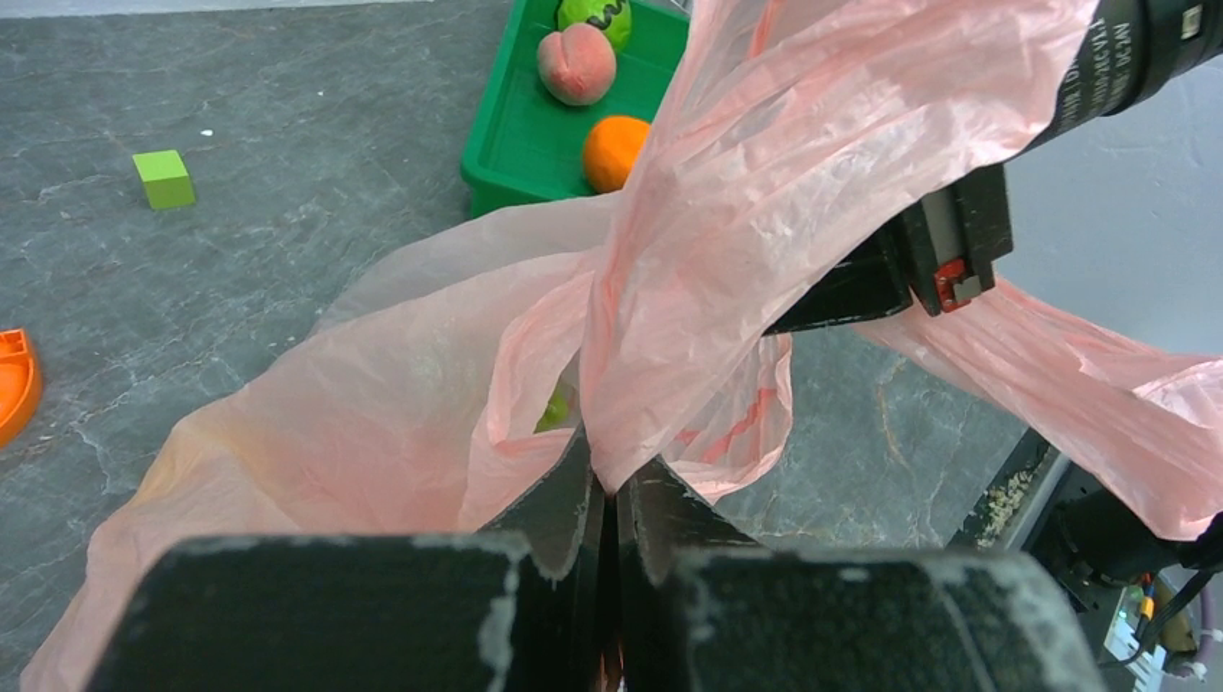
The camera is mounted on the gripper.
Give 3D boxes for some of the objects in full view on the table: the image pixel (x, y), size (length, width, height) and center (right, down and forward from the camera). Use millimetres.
- green cube: [165, 176], [25, 24, 24], [-283, -104, 399] mm

